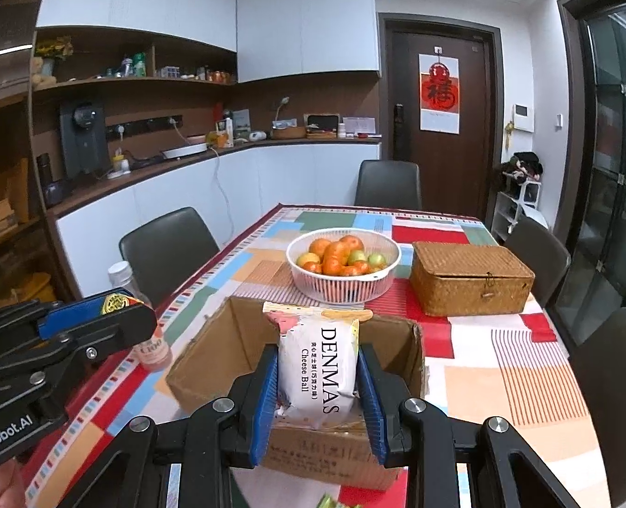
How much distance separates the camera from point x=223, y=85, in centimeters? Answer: Estimated at 181.4 centimeters.
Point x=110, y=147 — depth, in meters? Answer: It's 1.201 meters away.
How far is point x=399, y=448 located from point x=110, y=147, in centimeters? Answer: Somewhere around 173.6 centimeters.
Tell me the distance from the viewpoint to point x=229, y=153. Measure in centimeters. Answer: 168.3 centimeters from the camera.
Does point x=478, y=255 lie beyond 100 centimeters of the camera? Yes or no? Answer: No
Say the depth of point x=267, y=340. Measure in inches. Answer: Its depth is about 14.2 inches.
